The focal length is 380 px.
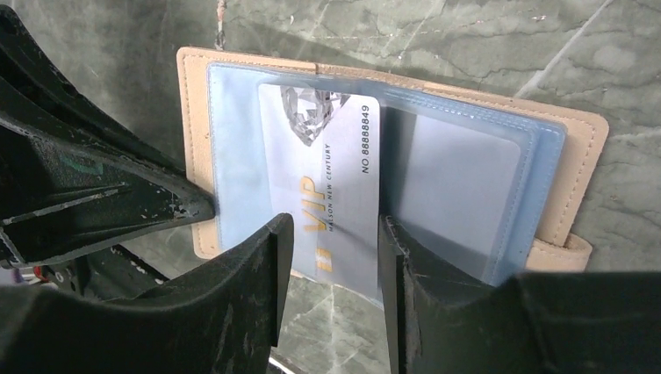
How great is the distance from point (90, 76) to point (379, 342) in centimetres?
23.3

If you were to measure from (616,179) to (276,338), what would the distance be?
0.381 ft

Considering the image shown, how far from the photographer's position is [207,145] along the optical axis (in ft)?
0.569

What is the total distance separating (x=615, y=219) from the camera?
11.8cm

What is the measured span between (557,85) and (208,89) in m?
0.132

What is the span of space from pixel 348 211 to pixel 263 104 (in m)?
0.055

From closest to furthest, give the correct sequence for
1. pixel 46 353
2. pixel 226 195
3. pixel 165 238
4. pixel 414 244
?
pixel 46 353
pixel 414 244
pixel 226 195
pixel 165 238

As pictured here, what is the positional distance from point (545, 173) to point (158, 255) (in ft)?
0.824

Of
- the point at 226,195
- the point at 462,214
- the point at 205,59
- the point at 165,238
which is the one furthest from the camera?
the point at 165,238

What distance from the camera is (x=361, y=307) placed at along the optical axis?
7.44 inches

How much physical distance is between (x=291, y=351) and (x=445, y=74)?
0.595 ft

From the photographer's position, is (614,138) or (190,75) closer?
(614,138)

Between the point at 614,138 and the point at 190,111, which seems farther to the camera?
the point at 190,111

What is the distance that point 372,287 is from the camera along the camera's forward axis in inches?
6.31

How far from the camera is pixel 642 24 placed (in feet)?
0.323

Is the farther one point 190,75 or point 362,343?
point 362,343

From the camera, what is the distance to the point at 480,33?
4.74 inches

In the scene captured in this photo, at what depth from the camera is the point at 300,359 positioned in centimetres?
22.9

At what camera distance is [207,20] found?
17.8cm

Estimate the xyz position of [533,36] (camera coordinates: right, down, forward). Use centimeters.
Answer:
(6.3, -4.7, 11.3)

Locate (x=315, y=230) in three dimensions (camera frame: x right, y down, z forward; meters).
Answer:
(-0.006, 0.018, 0.163)

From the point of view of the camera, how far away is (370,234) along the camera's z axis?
0.148 meters

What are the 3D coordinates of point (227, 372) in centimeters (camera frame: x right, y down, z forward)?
(-1.9, 3.5, 7.3)
